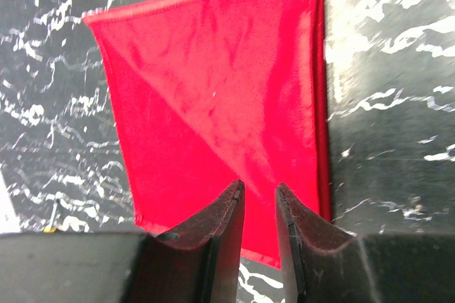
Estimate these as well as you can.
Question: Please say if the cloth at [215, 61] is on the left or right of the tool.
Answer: left

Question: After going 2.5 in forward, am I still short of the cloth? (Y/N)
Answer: Y

